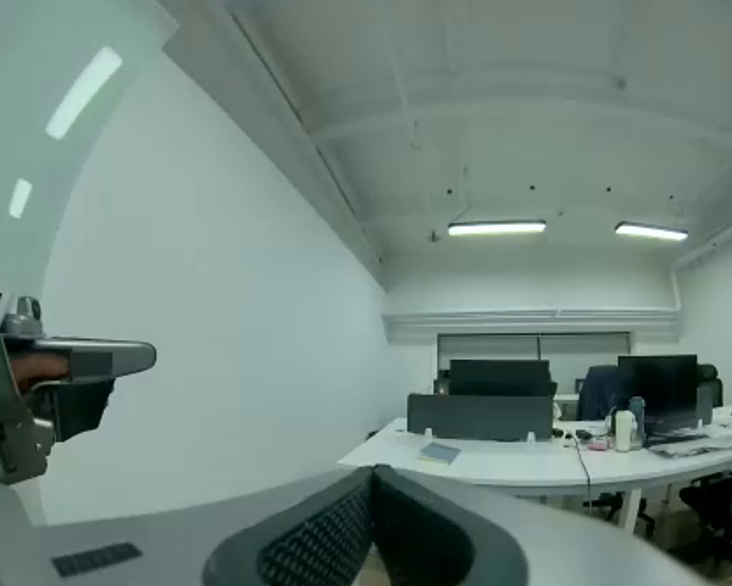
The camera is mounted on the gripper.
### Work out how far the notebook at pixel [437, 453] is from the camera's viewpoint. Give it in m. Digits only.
1.015

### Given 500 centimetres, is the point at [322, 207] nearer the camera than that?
Yes.

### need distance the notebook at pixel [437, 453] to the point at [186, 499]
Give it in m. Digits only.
1.133

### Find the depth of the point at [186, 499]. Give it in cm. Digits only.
79.8

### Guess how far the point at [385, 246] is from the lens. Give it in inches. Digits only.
182.2

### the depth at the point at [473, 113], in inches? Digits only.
82.2

